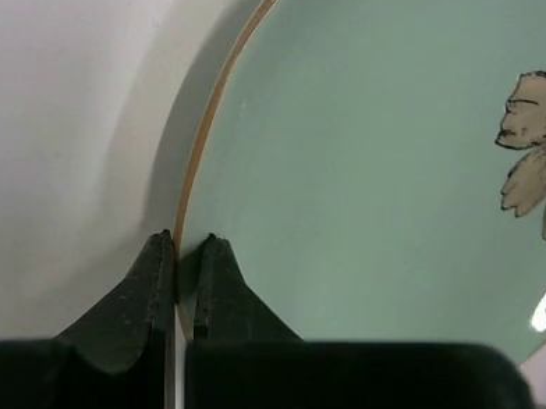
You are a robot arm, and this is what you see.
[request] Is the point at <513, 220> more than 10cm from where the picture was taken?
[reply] Yep.
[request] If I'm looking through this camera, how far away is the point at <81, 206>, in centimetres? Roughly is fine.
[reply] 14cm.
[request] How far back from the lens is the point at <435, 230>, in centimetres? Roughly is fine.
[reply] 20cm.
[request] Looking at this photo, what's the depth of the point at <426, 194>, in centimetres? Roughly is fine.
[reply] 19cm.
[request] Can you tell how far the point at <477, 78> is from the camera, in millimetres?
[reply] 181mm.
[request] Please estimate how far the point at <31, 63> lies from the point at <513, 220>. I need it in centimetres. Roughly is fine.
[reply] 18cm.
